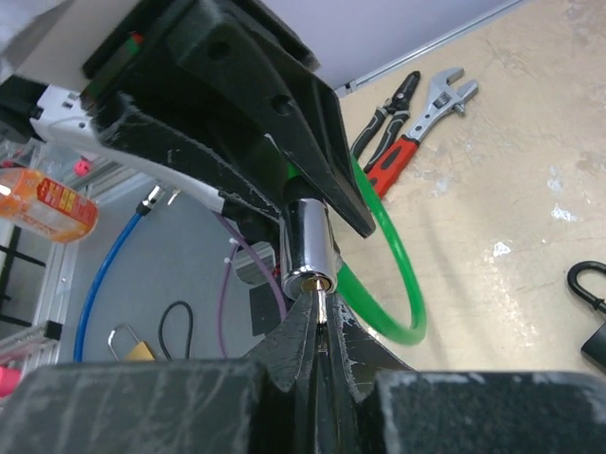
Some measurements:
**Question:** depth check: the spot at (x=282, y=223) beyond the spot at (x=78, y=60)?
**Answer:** Yes.

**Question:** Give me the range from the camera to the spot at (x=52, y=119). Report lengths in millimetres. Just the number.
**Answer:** 401

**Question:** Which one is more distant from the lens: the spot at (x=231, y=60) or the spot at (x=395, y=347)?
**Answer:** spot at (x=395, y=347)

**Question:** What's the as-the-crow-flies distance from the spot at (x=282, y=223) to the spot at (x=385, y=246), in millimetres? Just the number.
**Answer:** 333

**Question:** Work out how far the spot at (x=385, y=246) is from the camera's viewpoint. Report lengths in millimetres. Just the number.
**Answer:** 489

